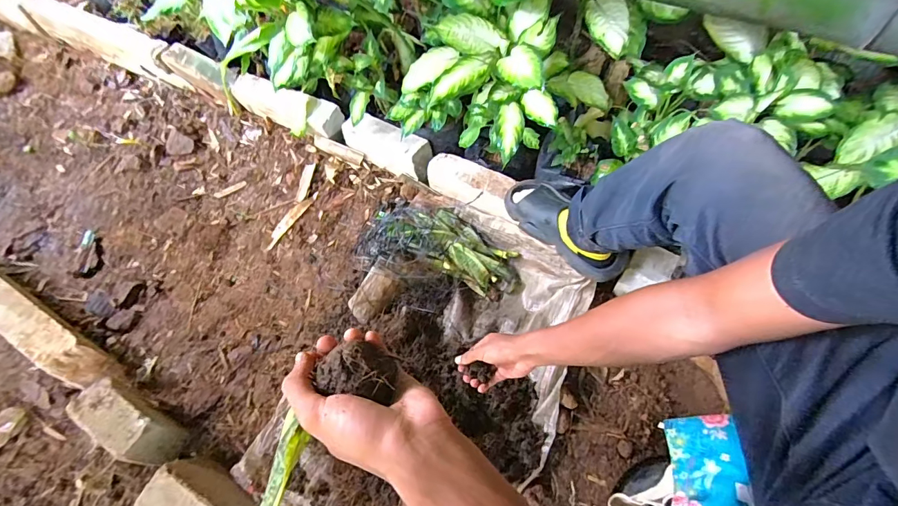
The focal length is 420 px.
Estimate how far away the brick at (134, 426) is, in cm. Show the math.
Edge pixels: (81, 391), (172, 460)
True size ≈ 22.2 cm
Size in the image = √((172 - 81)² + (460 - 391)²) = 114 px
Depth = focal length · true size / size in the image = 420 · 22.2 / 114 = 81.8 cm
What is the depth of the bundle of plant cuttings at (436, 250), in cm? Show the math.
Edge pixels: (359, 239), (518, 280)
True size ≈ 40.3 cm
Size in the image = √((518 - 359)² + (280 - 239)²) = 164 px
Depth = focal length · true size / size in the image = 420 · 40.3 / 164 = 103.2 cm
